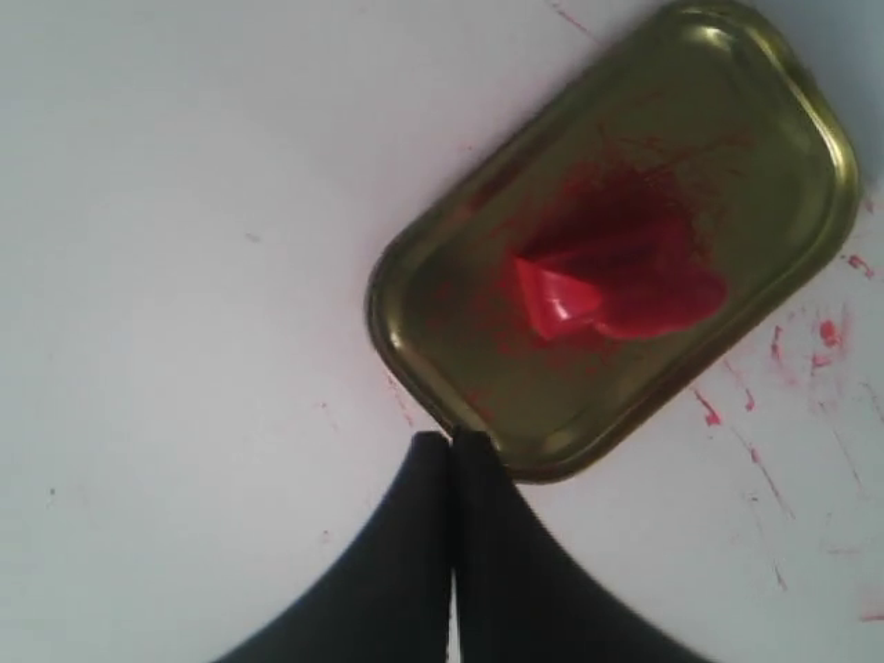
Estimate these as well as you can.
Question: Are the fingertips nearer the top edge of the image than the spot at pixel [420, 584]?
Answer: yes

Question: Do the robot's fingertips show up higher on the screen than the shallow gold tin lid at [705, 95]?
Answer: no

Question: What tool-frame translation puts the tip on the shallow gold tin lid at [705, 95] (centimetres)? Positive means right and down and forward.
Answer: (+7.1, -5.8, +9.6)

